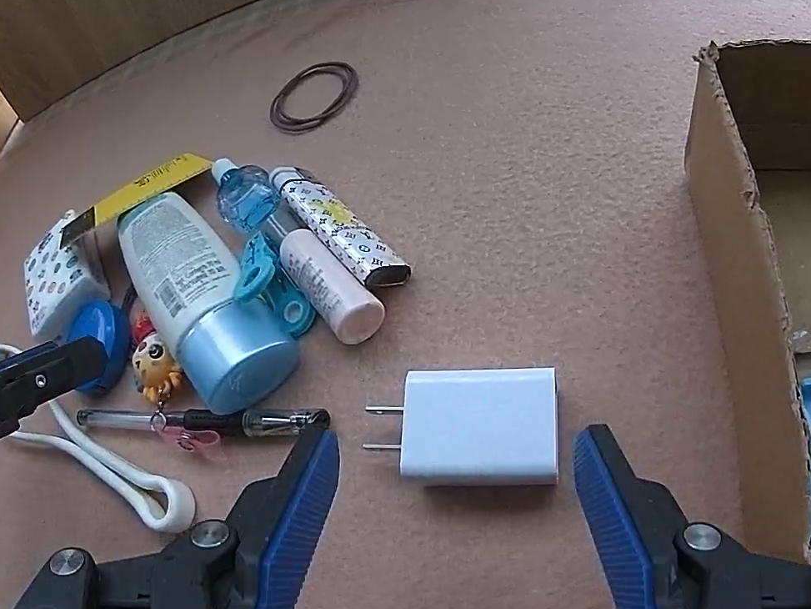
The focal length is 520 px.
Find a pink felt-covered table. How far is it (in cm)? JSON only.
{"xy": [536, 74], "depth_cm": 23.1}
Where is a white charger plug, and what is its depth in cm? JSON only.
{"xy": [482, 429], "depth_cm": 14.6}
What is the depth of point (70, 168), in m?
0.32
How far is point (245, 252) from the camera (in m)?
0.21
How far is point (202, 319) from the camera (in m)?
0.18
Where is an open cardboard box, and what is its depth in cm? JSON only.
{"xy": [728, 191], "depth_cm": 13.0}
